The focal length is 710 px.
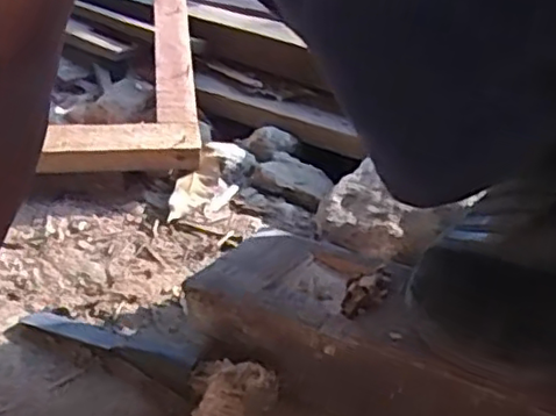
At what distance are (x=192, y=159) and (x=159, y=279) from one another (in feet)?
0.534

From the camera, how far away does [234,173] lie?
74.1cm

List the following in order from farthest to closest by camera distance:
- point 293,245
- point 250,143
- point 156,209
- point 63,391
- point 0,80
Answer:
point 250,143, point 156,209, point 293,245, point 63,391, point 0,80

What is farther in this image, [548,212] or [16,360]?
[16,360]

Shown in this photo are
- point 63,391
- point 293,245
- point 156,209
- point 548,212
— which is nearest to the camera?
point 548,212

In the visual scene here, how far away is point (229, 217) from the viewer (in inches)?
26.71

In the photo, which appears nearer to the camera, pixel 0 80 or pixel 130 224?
pixel 0 80

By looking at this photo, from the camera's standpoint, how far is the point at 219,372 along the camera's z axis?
16.74 inches

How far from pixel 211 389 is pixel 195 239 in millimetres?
235

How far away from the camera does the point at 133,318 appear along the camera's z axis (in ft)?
1.759

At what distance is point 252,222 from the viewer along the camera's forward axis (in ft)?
2.208

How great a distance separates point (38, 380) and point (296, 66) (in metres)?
0.505

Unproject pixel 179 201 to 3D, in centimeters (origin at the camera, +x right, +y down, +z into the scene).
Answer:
(-9.4, -0.6, 67.0)

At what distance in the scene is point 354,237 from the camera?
0.582 metres

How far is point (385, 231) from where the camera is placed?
57.3 centimetres

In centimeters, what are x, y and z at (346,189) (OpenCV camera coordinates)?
(6.0, -1.6, 63.9)

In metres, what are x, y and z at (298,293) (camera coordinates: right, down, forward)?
(0.013, 0.058, 0.486)

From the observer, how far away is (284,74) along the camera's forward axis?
2.793 feet

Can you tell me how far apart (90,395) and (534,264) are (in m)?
0.291

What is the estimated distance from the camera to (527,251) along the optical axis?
0.420 m

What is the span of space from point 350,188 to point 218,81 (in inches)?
11.94

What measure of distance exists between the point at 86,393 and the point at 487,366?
257 millimetres

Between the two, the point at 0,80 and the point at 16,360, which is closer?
the point at 0,80
